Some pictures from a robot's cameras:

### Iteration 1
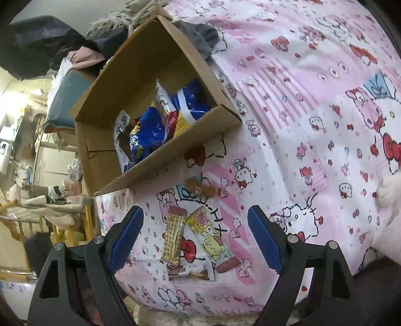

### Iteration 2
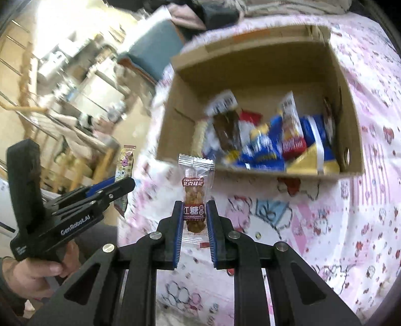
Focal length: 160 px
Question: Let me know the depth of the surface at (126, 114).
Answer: About 1993 millimeters from the camera.

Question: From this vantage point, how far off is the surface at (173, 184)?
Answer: Approximately 325 millimeters.

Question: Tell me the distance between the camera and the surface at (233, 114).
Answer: It's 285 millimeters away.

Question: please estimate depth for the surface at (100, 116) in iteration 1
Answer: 294 millimeters, roughly.

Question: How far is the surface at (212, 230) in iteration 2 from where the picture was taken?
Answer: 80 millimeters, roughly.

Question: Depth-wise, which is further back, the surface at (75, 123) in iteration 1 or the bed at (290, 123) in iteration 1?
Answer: It's the surface at (75, 123) in iteration 1.

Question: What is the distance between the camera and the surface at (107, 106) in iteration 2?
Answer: Depth: 2126 millimeters.

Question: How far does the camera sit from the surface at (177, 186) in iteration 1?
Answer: Roughly 244 millimeters from the viewpoint.

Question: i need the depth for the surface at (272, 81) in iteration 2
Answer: Roughly 241 millimeters.

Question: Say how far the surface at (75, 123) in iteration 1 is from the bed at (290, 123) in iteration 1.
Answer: I get 394 millimeters.

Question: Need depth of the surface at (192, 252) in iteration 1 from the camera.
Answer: Maybe 203 millimeters.

